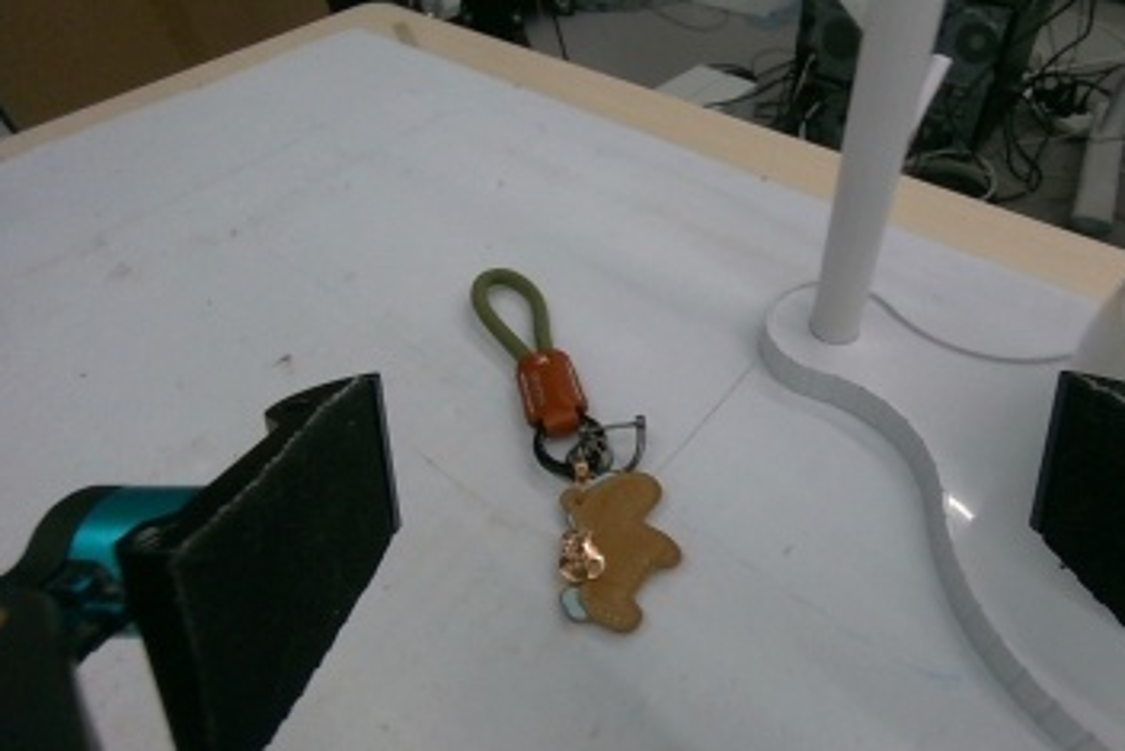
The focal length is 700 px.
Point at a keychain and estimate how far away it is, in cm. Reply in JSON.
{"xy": [612, 548], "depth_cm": 23.4}
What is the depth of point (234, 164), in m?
0.421
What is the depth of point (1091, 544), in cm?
8.3
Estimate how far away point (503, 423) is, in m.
0.277
